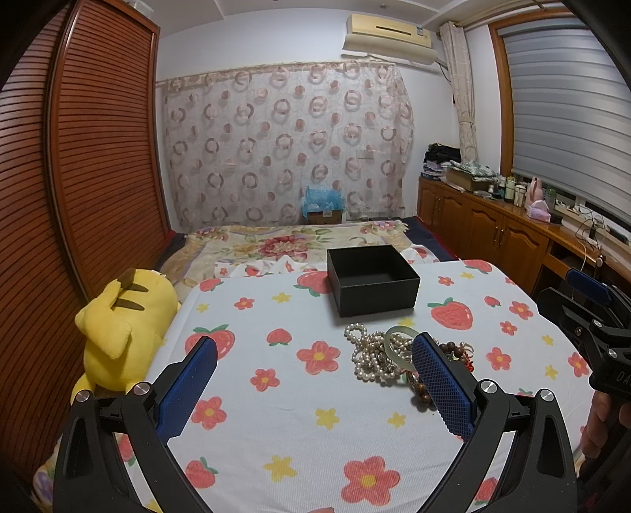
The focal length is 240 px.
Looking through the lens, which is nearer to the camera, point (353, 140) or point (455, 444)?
point (455, 444)

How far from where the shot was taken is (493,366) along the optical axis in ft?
0.805

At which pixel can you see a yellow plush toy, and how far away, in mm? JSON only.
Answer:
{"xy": [122, 336], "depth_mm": 402}

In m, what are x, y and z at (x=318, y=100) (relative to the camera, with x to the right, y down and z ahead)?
(0.030, -1.467, 1.745)

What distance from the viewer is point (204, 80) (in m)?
1.499

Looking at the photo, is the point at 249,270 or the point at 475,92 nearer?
the point at 249,270

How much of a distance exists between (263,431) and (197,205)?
225.4cm

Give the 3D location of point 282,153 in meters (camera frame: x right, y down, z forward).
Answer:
(-0.291, -1.010, 1.945)

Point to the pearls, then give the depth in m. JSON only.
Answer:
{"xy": [366, 355], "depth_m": 0.284}

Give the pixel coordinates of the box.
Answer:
[373, 280]

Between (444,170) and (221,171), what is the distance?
1.985m

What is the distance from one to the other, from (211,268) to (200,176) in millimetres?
1357

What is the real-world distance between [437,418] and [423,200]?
7.655ft

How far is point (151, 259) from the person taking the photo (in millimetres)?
1005

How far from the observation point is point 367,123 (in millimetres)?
1865

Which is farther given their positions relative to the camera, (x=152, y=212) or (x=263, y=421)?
(x=152, y=212)

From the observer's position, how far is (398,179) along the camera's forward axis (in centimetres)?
209.9

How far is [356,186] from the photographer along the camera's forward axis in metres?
2.141

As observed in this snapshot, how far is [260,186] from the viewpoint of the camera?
6.725ft

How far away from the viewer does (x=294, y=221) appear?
224.8 cm
